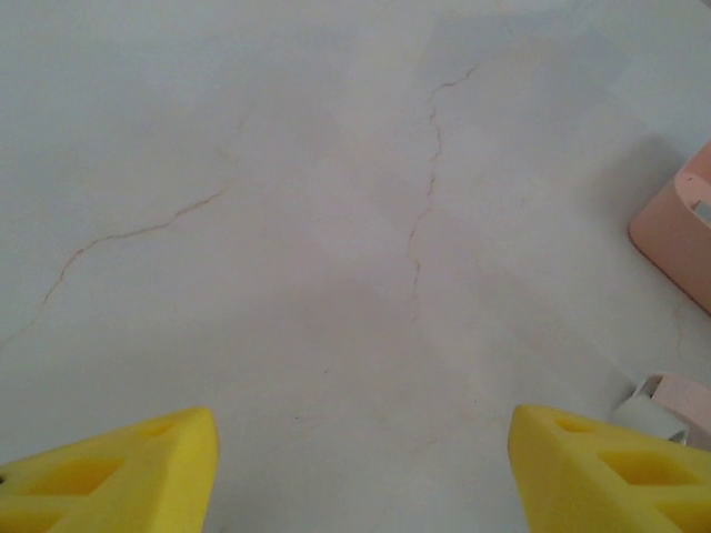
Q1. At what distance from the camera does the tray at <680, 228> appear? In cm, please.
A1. 25.1 cm

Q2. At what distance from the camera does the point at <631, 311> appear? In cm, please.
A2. 25.1 cm

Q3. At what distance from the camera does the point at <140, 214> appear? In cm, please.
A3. 20.5 cm

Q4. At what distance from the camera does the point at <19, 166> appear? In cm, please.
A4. 20.2 cm

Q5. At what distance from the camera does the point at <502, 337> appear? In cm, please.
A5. 22.1 cm

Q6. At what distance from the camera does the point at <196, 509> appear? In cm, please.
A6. 8.4 cm

